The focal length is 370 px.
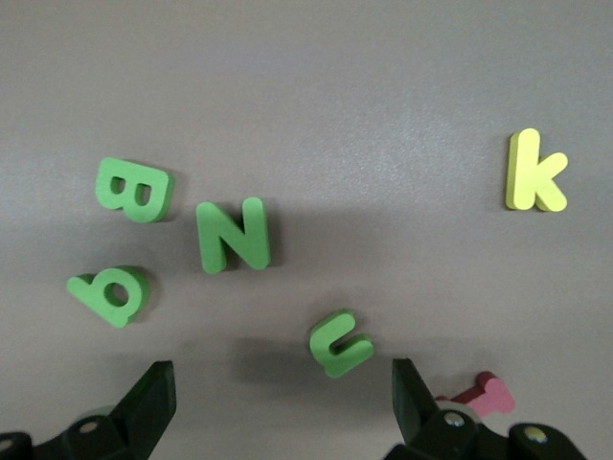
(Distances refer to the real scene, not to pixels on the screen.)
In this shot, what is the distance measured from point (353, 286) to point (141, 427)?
9.7 centimetres

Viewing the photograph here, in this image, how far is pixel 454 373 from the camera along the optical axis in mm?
169

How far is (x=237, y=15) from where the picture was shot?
0.521 feet

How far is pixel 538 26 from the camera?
0.506ft

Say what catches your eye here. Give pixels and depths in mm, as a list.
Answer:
- hooked green letter [323, 346]: 163 mm

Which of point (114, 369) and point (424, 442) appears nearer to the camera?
point (424, 442)

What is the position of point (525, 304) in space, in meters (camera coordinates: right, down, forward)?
(0.097, 0.033, 0.165)

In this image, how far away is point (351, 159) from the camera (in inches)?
6.39

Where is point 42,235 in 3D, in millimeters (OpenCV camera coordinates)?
(-124, 2, 171)

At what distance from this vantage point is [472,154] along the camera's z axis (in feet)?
0.525

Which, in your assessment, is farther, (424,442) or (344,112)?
(344,112)

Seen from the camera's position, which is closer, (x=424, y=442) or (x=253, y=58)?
(x=424, y=442)

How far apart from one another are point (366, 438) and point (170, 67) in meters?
0.192

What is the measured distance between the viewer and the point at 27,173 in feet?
0.553

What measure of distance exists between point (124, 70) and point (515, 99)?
171 mm

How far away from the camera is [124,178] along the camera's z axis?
6.32 inches

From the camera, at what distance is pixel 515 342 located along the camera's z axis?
0.166 metres
